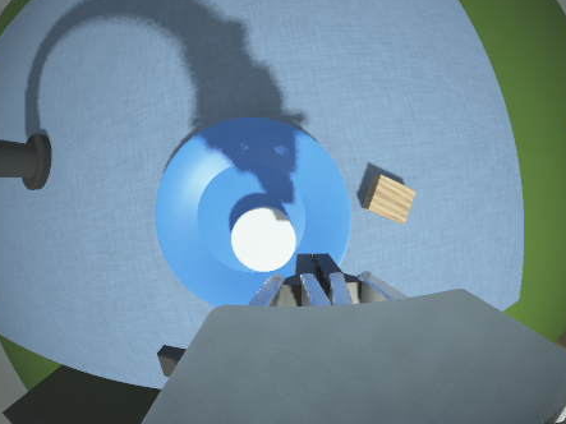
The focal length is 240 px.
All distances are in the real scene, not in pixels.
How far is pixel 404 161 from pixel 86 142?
39.1cm

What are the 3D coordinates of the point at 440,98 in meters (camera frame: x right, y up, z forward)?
(0.185, 0.131, 0.215)

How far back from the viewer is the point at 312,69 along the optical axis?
0.714 ft

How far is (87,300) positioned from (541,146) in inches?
86.81

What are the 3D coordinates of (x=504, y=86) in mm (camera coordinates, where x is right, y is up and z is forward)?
(1365, 755, 861)

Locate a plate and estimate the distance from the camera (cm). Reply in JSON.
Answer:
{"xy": [242, 183], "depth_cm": 22.6}

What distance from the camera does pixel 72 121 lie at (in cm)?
22.9

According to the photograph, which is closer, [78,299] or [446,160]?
[446,160]

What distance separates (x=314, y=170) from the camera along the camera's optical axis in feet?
0.70

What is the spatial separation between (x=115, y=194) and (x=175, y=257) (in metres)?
0.11

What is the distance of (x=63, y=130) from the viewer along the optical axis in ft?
0.76

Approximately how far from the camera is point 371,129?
0.22 metres

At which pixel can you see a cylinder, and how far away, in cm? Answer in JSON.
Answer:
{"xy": [263, 239], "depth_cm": 20.9}

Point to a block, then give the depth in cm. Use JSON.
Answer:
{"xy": [389, 198], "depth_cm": 20.7}

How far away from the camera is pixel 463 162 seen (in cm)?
22.1

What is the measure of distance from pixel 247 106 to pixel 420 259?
0.819ft

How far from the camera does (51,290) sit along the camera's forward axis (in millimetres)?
255

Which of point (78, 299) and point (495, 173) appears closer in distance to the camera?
point (495, 173)

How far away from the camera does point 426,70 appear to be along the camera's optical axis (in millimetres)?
212

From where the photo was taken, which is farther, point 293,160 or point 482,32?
point 482,32
